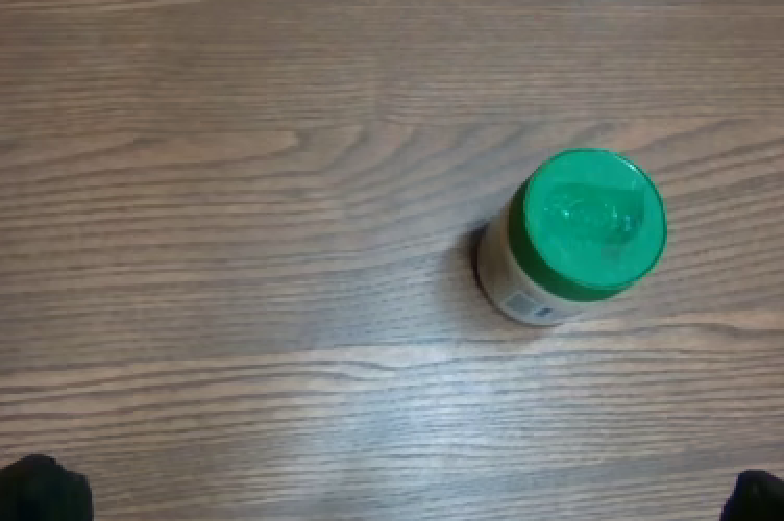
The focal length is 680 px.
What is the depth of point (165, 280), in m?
0.343
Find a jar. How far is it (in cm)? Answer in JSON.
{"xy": [578, 232], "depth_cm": 28.7}
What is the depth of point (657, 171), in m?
0.398
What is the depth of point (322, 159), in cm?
37.3
